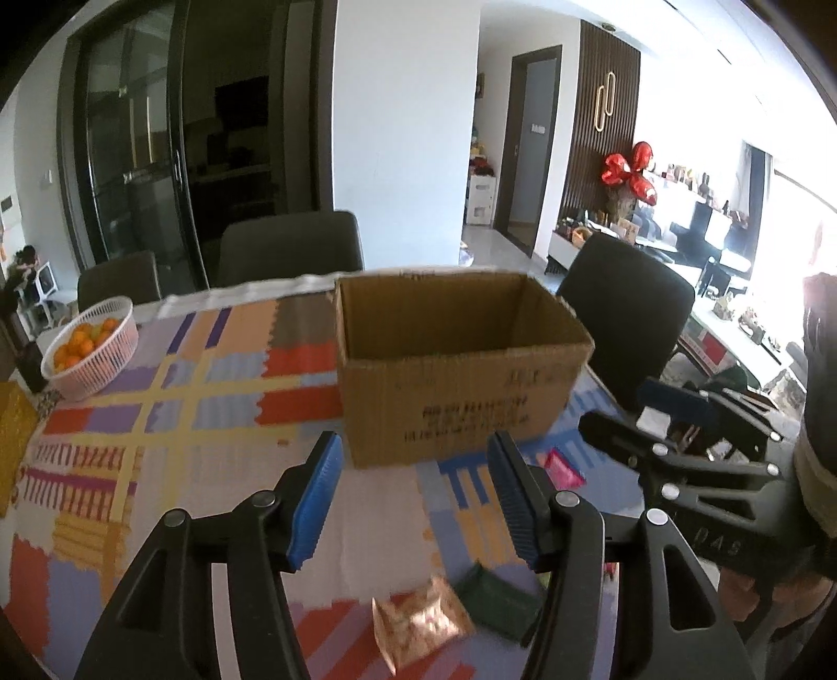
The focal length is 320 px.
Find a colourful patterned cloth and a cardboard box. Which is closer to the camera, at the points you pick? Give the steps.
Colourful patterned cloth: pixel (225, 397), depth ~ 38.5 cm
Cardboard box: pixel (445, 360), depth ~ 23.8 cm
Compare the depths: 23.8 < 38.5
Closer to the camera: cardboard box
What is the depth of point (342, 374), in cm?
23.2
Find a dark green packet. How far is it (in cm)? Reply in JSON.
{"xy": [495, 605], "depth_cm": 20.5}
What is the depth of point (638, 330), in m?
0.65
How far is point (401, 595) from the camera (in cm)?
22.3
